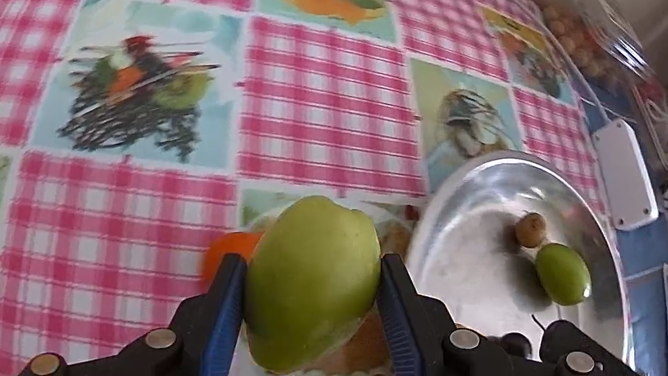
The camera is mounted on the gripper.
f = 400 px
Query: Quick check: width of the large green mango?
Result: Best guess: 0.037 meters.
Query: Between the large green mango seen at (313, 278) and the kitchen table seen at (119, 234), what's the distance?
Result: Roughly 0.125 meters.
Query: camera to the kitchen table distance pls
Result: 0.182 meters or so.
